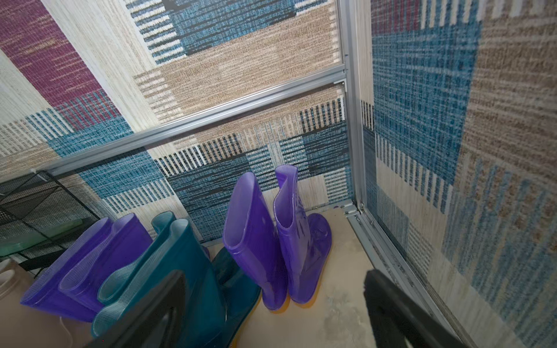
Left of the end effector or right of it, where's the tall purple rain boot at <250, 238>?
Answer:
Left.
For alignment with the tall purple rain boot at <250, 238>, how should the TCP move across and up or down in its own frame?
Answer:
Left 3.9 centimetres and down 12.8 centimetres.
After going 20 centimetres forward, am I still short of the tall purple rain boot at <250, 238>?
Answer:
No.
